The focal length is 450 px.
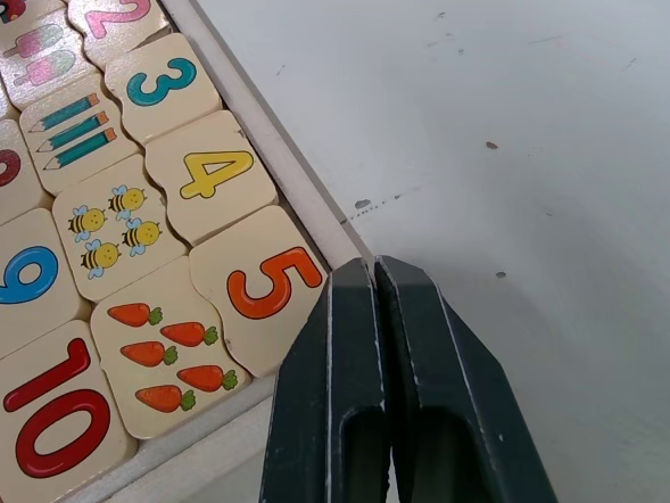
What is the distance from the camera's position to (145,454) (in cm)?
9.5

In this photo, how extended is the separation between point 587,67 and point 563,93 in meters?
0.013

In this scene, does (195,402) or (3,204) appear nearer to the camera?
(195,402)

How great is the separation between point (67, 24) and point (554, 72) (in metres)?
0.157

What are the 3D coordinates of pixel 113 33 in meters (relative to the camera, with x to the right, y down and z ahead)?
(-0.073, -0.072, 0.144)

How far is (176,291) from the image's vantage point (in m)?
0.108

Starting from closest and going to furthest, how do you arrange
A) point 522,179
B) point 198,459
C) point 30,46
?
point 198,459, point 522,179, point 30,46

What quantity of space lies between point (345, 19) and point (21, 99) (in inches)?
4.12

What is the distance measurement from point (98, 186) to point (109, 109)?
0.027m

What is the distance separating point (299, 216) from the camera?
0.378 feet

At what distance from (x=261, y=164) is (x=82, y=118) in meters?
0.058

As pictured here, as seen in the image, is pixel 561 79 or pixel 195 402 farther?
pixel 561 79

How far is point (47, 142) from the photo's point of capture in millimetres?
127

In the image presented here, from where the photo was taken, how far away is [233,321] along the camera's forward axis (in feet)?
0.343

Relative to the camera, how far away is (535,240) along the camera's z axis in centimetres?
10.9

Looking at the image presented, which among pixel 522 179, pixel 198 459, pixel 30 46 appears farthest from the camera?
pixel 30 46

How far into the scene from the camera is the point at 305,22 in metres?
0.143

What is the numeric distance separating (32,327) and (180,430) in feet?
0.150

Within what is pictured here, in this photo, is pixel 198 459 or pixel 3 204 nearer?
pixel 198 459

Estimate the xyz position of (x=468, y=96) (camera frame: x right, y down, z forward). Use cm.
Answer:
(3.8, -4.5, 12.8)

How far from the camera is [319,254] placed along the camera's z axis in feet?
0.369

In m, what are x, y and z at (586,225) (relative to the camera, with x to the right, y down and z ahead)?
(0.062, -0.006, 0.110)

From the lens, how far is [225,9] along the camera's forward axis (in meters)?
0.147
